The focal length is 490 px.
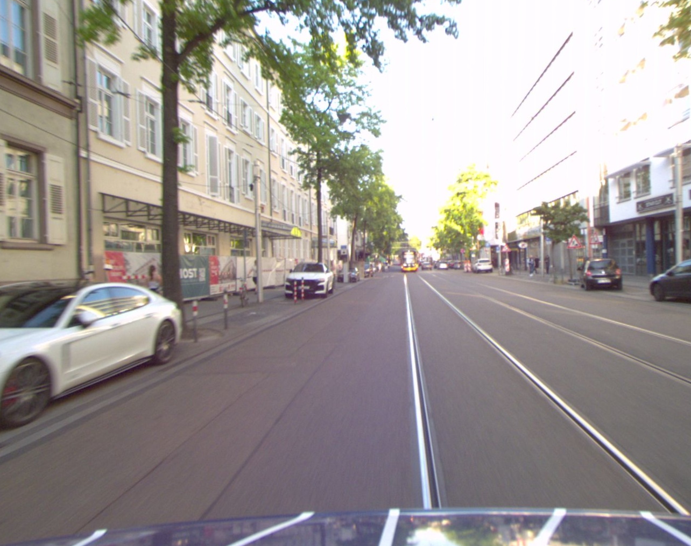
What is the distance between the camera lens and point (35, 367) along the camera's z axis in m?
5.68

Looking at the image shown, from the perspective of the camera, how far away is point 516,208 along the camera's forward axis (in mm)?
56973

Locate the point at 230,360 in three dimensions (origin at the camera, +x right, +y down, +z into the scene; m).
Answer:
(-2.03, 1.60, 9.28)

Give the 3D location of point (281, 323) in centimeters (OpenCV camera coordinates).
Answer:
(-175, 147, 1456)

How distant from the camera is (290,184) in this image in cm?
4123

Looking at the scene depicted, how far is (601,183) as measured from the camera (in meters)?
33.0

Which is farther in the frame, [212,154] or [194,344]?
[212,154]

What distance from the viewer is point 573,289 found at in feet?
77.8

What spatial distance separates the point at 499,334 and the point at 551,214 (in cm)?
2012

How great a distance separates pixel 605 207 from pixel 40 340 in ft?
113

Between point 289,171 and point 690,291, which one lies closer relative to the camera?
point 690,291

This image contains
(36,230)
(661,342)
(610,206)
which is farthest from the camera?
(610,206)

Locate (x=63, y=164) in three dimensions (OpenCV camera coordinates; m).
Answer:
(-7.60, -3.01, 14.36)

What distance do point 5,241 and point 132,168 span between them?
241 inches

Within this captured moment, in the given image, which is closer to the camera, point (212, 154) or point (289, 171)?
point (212, 154)

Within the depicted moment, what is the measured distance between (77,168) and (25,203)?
1.99 meters

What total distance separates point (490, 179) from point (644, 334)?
56.0 meters

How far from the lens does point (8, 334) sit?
24.3 feet

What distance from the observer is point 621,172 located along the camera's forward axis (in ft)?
91.3

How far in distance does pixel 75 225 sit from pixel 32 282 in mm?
2264

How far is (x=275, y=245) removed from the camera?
35.8 meters

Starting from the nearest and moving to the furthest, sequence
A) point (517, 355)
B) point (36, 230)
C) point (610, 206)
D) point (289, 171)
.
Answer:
point (517, 355)
point (36, 230)
point (610, 206)
point (289, 171)

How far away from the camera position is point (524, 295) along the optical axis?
20847 mm
